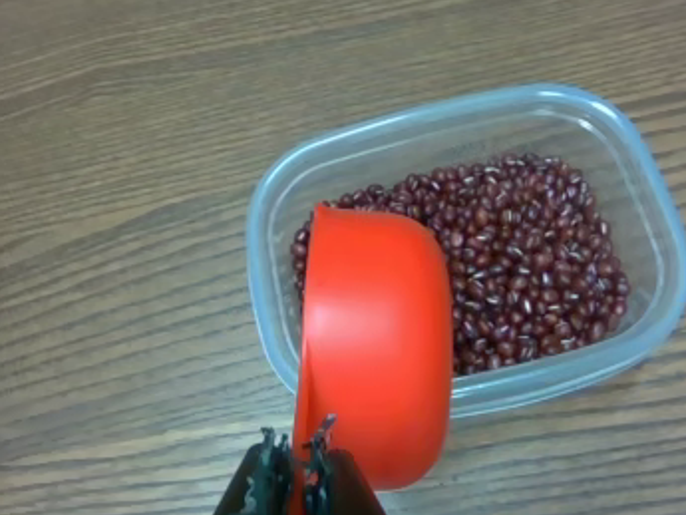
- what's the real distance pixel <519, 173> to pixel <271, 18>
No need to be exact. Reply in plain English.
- approx 186 mm
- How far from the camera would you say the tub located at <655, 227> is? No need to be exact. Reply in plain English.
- Approximately 244 mm.
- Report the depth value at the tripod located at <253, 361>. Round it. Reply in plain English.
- The camera can't see the tripod from here.
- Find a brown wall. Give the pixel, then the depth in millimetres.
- I don't see a brown wall.
